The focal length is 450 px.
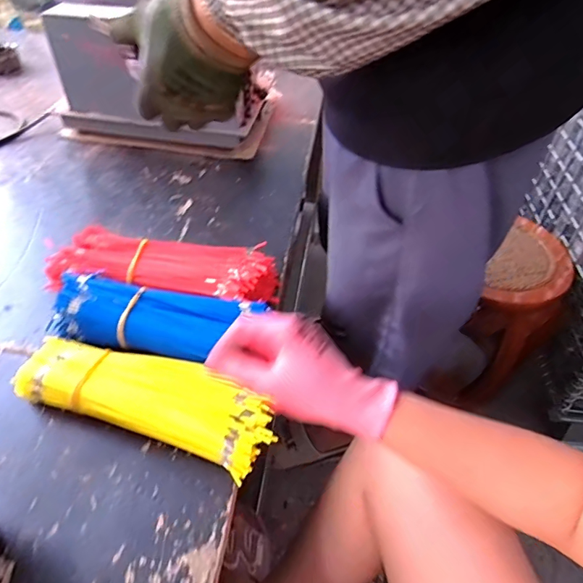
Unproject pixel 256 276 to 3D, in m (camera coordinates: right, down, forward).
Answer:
(-0.041, -0.017, 0.523)

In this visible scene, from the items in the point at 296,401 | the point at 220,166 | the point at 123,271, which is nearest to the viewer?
the point at 296,401

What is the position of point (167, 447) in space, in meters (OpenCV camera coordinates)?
(-0.115, 0.146, 0.428)

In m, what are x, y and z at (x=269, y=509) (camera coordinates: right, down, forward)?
(-0.043, 0.438, 0.910)

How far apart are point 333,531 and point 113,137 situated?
0.725m

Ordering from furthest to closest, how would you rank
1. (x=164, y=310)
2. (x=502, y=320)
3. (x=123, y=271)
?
1. (x=502, y=320)
2. (x=123, y=271)
3. (x=164, y=310)

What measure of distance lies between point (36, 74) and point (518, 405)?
1.314 meters

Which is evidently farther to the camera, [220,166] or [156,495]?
[220,166]

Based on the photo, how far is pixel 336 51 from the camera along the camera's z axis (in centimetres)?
31.2

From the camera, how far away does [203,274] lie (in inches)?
20.78

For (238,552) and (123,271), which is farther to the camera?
(238,552)

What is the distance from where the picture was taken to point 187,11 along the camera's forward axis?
372mm

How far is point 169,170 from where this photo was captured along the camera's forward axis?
29.74 inches

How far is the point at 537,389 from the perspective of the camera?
1057 mm

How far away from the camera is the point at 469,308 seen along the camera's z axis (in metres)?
0.533

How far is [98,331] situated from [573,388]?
886 mm

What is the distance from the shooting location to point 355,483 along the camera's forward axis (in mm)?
467

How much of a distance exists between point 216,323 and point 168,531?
19.5cm

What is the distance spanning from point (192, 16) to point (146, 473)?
1.293ft

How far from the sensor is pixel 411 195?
0.417 meters

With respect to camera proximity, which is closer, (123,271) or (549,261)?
(123,271)

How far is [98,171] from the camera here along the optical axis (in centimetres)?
74.0

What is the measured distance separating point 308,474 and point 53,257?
2.111 feet
